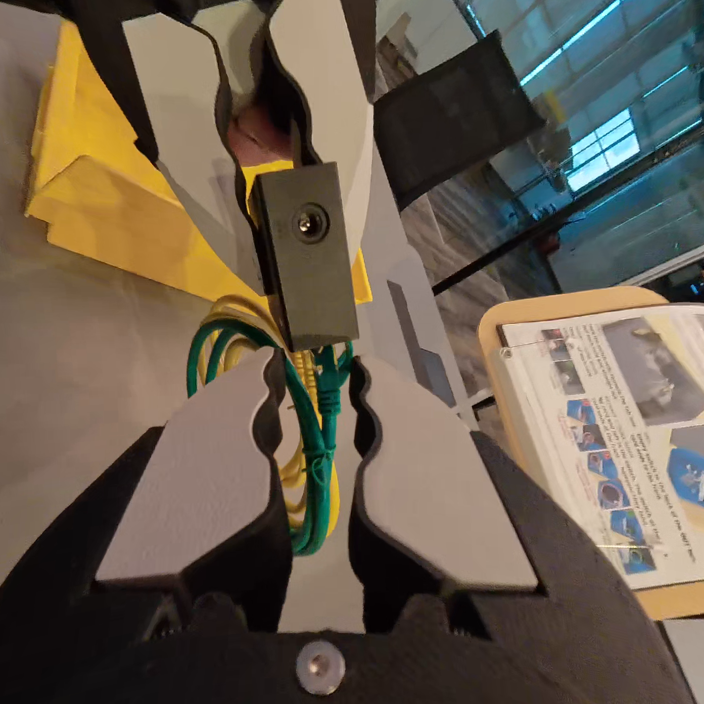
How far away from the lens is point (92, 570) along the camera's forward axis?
0.057m

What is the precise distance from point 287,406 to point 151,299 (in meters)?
0.167

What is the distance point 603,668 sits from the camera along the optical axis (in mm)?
53

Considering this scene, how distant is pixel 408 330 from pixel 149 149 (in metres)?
0.618

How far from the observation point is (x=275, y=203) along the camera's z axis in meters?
0.122

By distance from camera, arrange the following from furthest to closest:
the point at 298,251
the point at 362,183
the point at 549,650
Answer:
the point at 362,183
the point at 298,251
the point at 549,650

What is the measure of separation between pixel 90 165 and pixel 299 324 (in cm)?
21.4

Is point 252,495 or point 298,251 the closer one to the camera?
point 252,495

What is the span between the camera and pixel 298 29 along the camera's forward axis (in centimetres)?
14.2

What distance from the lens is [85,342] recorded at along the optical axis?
29.2cm

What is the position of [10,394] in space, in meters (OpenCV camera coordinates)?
(-0.218, 0.028, 0.240)

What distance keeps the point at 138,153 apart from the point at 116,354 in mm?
233

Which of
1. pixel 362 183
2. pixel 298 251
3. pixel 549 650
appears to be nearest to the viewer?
pixel 549 650

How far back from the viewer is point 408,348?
70.2 cm

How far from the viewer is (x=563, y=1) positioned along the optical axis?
203.21 inches

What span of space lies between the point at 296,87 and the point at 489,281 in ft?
14.434

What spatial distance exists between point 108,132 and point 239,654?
488mm

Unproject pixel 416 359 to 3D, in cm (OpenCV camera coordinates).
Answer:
(10.8, 1.6, 71.0)

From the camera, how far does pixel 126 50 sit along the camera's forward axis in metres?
0.133

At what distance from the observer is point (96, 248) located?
12.40 inches

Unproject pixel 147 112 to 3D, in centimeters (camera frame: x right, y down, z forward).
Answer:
(-6.7, -7.7, 13.4)

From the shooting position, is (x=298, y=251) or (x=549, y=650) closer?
(x=549, y=650)
